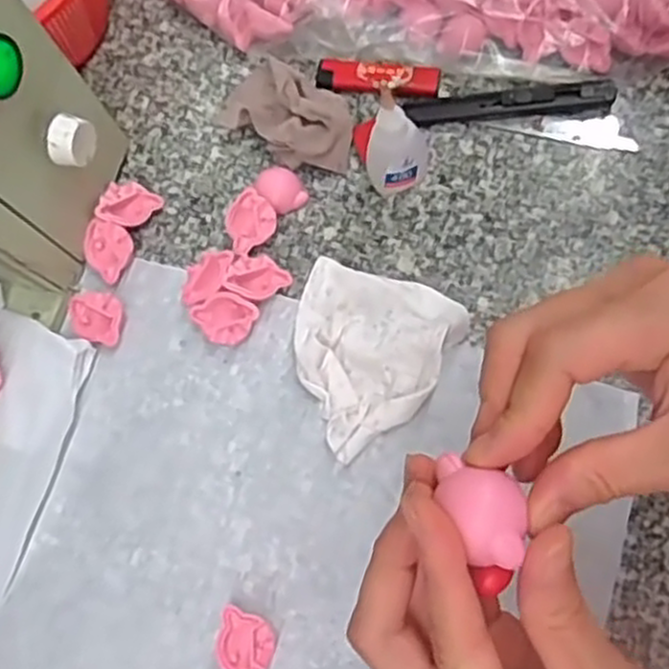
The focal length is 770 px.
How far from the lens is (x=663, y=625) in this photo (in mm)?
365

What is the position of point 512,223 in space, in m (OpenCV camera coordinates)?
(0.104, -0.064, 0.438)

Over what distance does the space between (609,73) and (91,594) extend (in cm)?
41.5

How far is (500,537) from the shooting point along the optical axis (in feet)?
0.712

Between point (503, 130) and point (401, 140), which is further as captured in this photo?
point (503, 130)

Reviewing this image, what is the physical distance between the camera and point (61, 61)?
0.402 meters

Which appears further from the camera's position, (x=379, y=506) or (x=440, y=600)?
(x=379, y=506)

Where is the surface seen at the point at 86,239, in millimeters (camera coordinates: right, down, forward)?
(-143, -56, 459)

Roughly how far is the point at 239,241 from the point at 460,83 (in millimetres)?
167

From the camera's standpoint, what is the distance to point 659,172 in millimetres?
433

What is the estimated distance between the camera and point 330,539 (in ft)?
1.316

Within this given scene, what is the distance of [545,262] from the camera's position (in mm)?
428

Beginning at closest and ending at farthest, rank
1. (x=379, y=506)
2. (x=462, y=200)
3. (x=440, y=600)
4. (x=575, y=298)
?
1. (x=440, y=600)
2. (x=575, y=298)
3. (x=379, y=506)
4. (x=462, y=200)

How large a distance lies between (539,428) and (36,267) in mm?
303

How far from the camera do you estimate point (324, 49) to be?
47.9 cm

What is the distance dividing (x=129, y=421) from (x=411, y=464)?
0.775ft

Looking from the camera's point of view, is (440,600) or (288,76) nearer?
(440,600)

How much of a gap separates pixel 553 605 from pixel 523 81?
13.40 inches

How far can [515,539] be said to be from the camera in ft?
0.712

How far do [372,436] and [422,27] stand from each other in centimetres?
25.1

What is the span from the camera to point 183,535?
41.3 centimetres

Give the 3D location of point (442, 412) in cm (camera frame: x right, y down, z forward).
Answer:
(5.9, 4.2, 40.8)

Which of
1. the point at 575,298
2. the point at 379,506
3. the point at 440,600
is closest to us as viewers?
the point at 440,600
